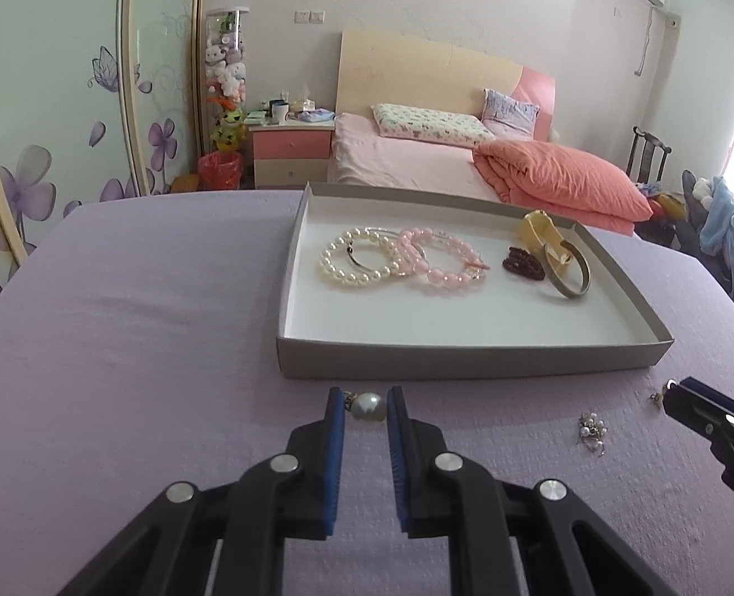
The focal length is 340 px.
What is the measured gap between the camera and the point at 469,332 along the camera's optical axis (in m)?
0.240

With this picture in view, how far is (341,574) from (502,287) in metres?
0.253

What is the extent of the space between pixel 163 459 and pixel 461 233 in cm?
32.3

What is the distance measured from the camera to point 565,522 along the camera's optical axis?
47mm

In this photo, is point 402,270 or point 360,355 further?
point 402,270

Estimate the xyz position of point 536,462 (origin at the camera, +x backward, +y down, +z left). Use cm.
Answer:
(-16.6, 9.5, -10.0)

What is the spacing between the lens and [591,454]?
170mm

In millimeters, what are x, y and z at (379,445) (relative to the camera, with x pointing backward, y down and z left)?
(-170, 78, -7)

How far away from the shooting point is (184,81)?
1.457 m

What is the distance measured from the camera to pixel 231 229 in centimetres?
30.9

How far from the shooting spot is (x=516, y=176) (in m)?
1.123

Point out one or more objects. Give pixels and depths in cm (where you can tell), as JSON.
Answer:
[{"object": "bed", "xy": [423, 163], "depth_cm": 138.9}, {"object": "pearl bracelet", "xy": [354, 266]}, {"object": "dark red bead bracelet", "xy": [522, 264]}, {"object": "pearl earring", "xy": [369, 408], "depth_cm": 11.7}, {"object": "pink bead bracelet", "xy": [443, 269]}, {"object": "grey bangle", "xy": [571, 280]}]

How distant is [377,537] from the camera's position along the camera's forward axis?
13.2 cm

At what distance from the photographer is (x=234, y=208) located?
0.342 m

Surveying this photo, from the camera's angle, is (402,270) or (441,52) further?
(441,52)

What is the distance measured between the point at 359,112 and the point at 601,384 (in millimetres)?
2068

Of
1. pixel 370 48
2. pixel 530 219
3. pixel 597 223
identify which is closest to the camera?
pixel 530 219

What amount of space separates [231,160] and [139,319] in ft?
6.061
